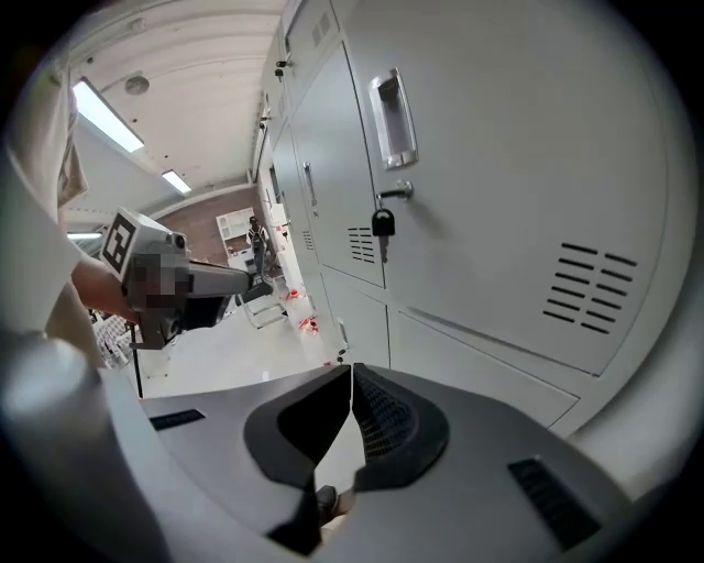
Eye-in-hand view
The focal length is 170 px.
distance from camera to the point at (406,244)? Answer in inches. 7.4 inches.
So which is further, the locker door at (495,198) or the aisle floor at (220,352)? The aisle floor.
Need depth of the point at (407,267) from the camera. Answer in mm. 201 millimetres.
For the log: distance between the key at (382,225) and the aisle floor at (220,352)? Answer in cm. 255.0 centimetres.
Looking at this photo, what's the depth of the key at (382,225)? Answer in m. 0.152 metres.
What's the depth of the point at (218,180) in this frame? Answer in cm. 305.0 centimetres.
